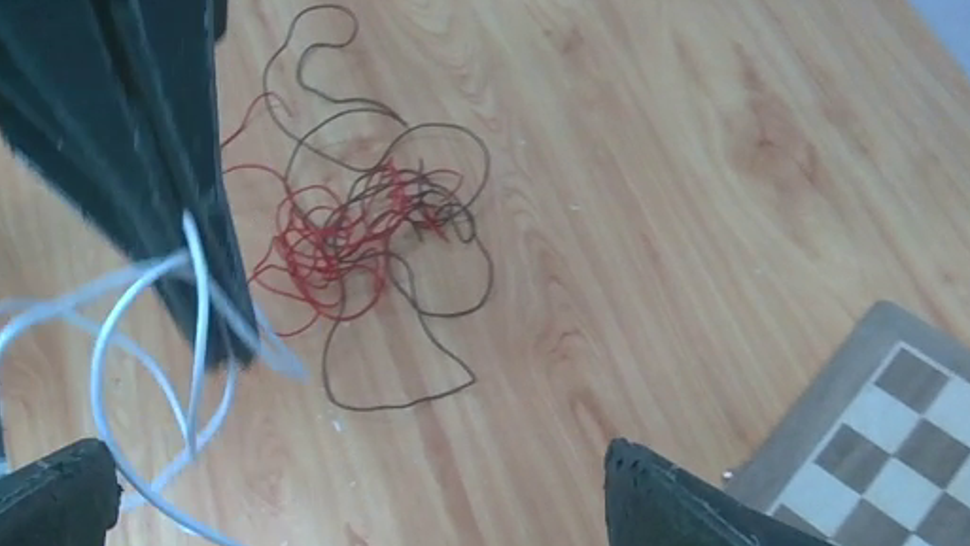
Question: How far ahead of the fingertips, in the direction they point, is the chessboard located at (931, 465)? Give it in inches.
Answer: 6.3 inches.

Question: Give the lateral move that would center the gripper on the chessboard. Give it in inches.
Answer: Right: 12.0 inches.

